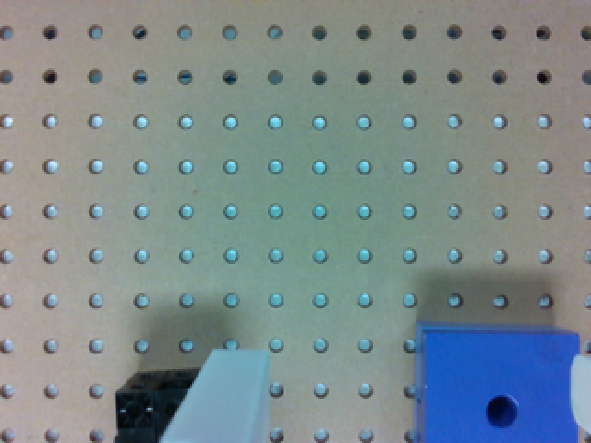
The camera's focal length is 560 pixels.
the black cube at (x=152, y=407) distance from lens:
0.286 m
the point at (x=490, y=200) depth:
0.323 m
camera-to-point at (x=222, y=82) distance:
0.324 m
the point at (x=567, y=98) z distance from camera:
0.324 m
